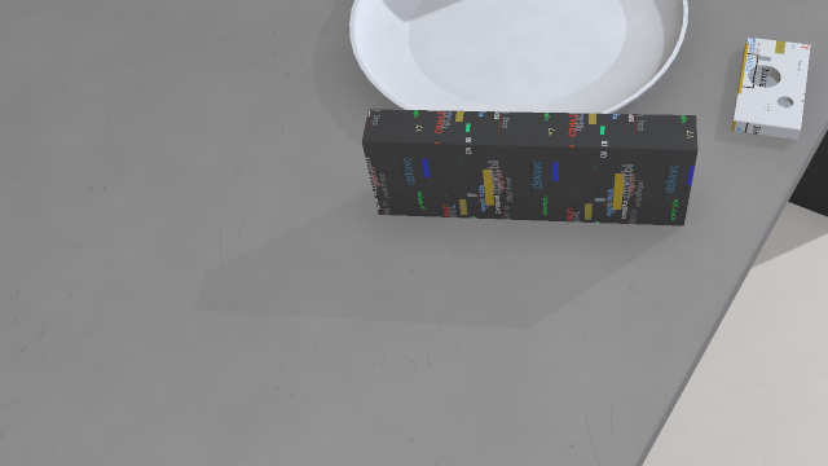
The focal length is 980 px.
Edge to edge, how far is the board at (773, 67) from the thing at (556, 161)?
3 inches
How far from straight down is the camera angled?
37 degrees
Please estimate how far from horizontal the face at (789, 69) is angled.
0 degrees
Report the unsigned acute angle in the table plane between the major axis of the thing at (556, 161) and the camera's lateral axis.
7 degrees
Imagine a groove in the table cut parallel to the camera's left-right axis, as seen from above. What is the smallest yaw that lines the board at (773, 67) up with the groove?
73 degrees
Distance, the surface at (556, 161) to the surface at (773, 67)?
9 inches
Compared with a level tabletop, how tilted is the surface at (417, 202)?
90 degrees
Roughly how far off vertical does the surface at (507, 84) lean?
90 degrees
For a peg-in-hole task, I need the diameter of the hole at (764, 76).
1 inch
